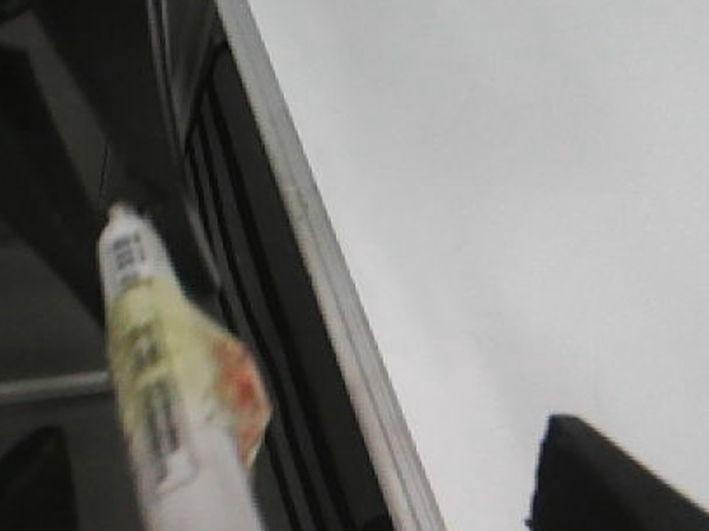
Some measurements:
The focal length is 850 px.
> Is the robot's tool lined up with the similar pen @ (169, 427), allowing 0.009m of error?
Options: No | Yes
No
